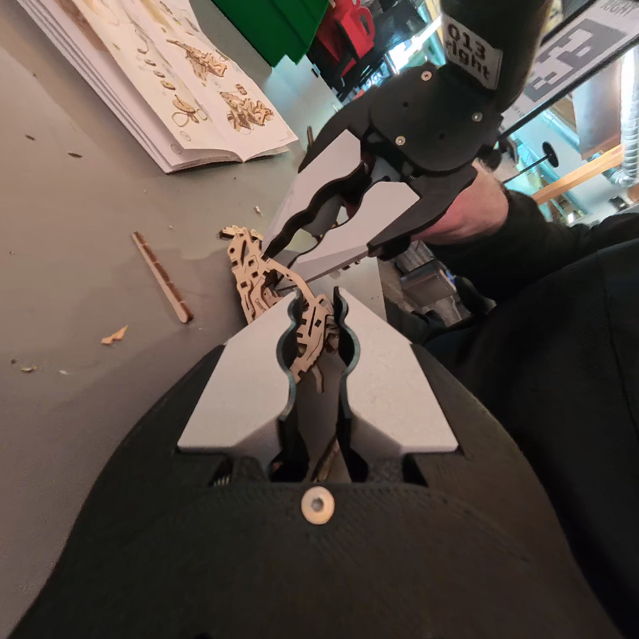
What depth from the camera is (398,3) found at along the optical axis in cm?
177.0

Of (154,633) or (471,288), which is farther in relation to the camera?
(471,288)

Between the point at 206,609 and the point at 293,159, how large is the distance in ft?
1.18

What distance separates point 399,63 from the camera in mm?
4330

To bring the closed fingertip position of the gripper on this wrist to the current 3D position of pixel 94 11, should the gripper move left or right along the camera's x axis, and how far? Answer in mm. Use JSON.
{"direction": "left", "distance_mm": 128}

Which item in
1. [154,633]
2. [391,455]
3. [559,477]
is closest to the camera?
[154,633]

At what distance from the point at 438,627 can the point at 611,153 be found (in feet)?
19.33

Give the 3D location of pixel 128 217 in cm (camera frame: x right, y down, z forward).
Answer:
(-10.0, -5.3, 14.0)

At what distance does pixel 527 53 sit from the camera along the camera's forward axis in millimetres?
125

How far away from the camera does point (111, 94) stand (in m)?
0.15

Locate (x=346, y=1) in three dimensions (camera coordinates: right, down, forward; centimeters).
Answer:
(15.0, -175.9, 148.1)

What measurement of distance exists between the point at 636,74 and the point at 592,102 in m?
0.57

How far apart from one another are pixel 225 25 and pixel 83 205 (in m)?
0.35

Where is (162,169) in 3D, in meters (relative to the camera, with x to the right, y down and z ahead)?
(-0.098, -0.093, 0.167)

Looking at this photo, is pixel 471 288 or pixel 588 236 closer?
pixel 588 236

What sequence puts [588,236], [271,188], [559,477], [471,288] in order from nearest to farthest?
[559,477] < [271,188] < [588,236] < [471,288]

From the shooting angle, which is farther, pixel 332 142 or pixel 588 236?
pixel 588 236

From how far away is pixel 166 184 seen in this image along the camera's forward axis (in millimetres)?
166

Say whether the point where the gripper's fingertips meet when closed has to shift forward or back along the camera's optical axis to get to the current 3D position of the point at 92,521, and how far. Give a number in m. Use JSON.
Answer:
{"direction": "back", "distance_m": 0.101}

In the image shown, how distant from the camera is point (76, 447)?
0.09m

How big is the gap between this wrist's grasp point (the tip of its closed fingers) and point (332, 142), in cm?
9.7

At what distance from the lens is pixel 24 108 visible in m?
0.12

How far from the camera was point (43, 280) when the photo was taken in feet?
0.34

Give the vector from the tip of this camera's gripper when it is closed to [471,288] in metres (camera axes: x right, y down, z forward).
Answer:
(0.214, -0.028, 0.228)

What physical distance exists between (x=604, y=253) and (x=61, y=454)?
0.39 metres

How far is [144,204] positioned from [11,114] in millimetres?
56

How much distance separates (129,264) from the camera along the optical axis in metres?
0.13
